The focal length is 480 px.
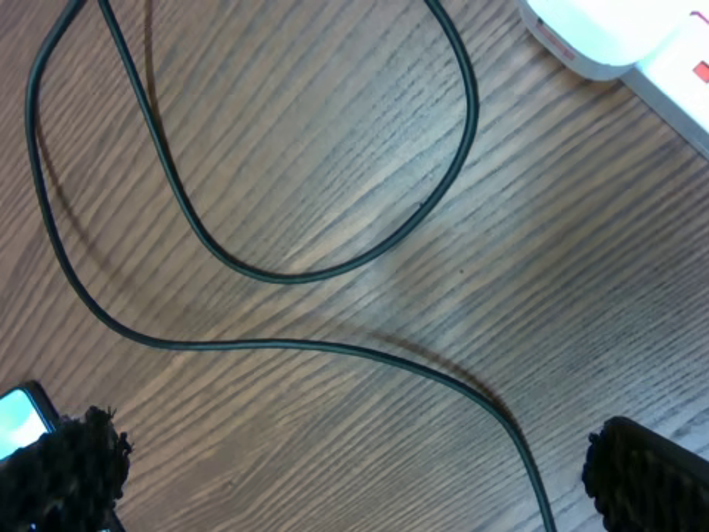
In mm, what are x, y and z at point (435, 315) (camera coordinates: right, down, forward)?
(39, 24, 228)

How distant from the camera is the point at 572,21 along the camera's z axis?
14.9 centimetres

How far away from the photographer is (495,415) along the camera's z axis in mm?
224

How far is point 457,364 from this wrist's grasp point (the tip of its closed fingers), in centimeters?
14.2

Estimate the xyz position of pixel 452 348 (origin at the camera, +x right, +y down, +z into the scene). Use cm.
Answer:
(4.7, 3.9, 22.8)

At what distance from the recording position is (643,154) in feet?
0.629

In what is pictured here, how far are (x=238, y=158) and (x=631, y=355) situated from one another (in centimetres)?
20.6

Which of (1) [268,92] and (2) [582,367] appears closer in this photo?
(2) [582,367]

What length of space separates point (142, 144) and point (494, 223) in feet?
0.617

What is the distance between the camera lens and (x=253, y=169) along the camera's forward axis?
0.243 m

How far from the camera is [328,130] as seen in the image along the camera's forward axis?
22.8 cm

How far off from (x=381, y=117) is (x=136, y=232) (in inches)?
5.93

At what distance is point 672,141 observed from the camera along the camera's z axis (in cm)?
18.8

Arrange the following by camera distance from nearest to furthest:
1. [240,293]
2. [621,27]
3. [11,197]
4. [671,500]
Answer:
1. [671,500]
2. [621,27]
3. [240,293]
4. [11,197]

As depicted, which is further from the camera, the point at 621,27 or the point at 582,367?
the point at 582,367

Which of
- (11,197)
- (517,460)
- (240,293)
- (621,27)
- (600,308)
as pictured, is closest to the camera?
(621,27)

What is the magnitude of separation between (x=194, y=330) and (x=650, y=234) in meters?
0.230

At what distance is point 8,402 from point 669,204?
383mm

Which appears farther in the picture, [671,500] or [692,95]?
[692,95]

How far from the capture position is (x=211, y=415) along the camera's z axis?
274mm

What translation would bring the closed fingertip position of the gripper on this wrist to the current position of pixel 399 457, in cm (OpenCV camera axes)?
(2.1, 6.4, 15.0)

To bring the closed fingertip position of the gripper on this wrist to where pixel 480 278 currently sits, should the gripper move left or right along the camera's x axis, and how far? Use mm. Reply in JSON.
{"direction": "right", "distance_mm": 56}

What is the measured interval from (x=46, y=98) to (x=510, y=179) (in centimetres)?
25.7

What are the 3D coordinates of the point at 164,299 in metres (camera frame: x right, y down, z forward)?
(-0.106, 0.019, 0.271)

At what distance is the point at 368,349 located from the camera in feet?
0.788

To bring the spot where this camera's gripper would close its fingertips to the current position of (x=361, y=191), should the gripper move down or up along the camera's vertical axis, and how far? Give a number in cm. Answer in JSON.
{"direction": "up", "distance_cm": 7.0}

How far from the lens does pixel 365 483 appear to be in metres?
0.253
